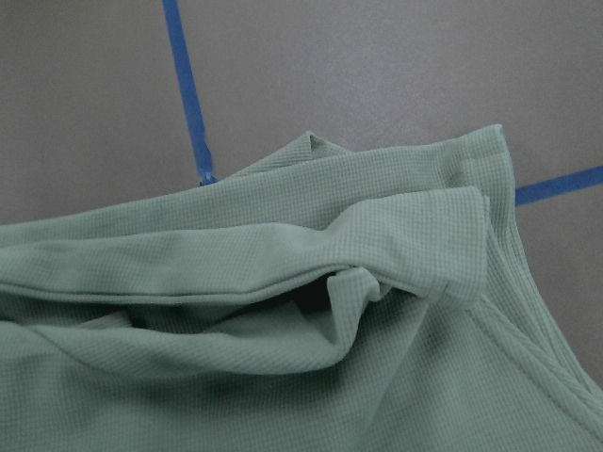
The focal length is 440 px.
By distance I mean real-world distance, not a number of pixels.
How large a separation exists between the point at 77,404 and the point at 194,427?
0.054 m

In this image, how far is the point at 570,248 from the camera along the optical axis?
0.747 feet

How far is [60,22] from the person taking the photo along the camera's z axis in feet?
1.001

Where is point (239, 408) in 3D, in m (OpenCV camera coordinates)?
(-0.029, 0.084, 0.199)

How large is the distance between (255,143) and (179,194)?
5.3 centimetres

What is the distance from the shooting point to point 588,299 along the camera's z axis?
0.714 ft

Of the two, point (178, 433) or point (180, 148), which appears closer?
point (178, 433)

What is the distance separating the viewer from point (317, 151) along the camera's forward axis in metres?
0.252

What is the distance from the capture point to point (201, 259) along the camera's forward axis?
21.9 centimetres

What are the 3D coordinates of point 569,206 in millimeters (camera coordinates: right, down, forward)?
(145, -10, 236)

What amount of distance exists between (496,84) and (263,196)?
160mm

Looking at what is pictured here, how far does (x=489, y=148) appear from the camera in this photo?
23.5cm

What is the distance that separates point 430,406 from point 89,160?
230 millimetres

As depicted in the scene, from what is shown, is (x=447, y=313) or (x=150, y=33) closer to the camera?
(x=447, y=313)

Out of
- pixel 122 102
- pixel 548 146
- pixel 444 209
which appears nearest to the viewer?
pixel 444 209

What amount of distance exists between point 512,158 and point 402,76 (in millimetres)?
82

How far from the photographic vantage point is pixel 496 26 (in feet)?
0.929

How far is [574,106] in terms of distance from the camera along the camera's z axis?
25.9 centimetres

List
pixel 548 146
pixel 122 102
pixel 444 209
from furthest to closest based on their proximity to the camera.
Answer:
1. pixel 122 102
2. pixel 548 146
3. pixel 444 209

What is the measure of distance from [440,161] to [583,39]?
0.138 m

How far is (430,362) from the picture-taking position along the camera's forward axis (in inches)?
7.99

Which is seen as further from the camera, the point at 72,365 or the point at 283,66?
the point at 283,66

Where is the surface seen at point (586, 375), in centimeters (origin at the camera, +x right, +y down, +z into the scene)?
(13.0, 6.9, 19.9)
